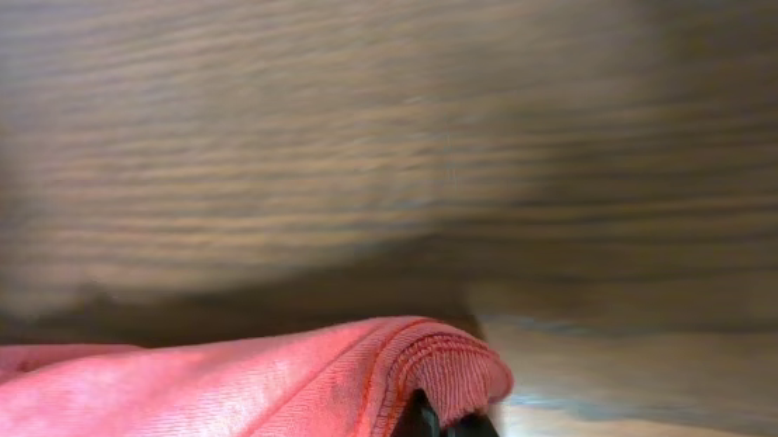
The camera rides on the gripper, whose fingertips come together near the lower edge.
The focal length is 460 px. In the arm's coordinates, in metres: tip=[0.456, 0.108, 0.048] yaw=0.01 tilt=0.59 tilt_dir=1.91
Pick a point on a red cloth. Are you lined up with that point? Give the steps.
Red cloth: pixel (242, 422)
Spot straight below the gripper: (477, 379)
Gap right in the image ≈ -0.077 m
Gap up in the image ≈ -0.015 m
Image right, in the arm's axes = (cos(yaw), sin(yaw)) = (cos(0.01), sin(0.01)) = (1.000, 0.010)
Image up, in the arm's axes = (-sin(yaw), cos(yaw)) = (-0.010, 1.000)
Move = gap right * image right + gap up * image up = -0.077 * (1.000, 0.010) + (-0.015) * (-0.010, 1.000) = (-0.077, -0.016) m
Target = tip + move = (0.456, 0.108) + (-0.077, -0.016) = (0.379, 0.092) m
Distance to move = sqrt((-0.077)^2 + (-0.016)^2) = 0.079 m
Lined up (within 0.02 m)? 0.079 >= 0.02, so no
